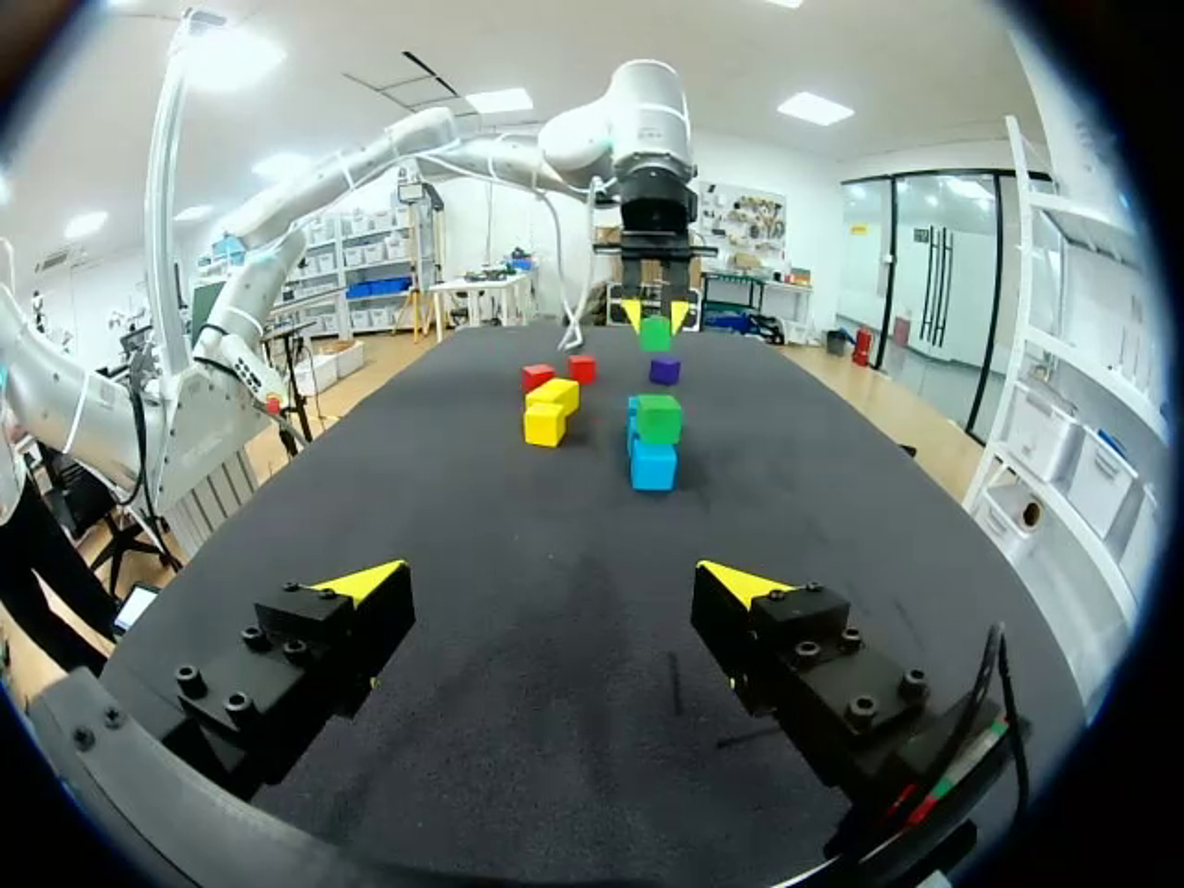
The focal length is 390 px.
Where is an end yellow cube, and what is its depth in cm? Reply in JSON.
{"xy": [544, 420], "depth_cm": 35.2}
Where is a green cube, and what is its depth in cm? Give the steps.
Location: (659, 415)
Edges: (659, 394), (659, 443)
Size in the image = 443 − 394 = 49 px
Physical size ≈ 3.8 cm
Distance from the camera = focal length × physical size / size in the image = 390 × 3.8 / 49 = 30.2 cm
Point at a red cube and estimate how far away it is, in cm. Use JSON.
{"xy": [581, 365], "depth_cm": 50.3}
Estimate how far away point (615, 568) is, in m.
0.221
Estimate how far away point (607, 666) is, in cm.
16.0
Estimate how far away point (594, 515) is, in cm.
26.9
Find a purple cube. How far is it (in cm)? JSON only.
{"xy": [663, 369], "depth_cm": 50.6}
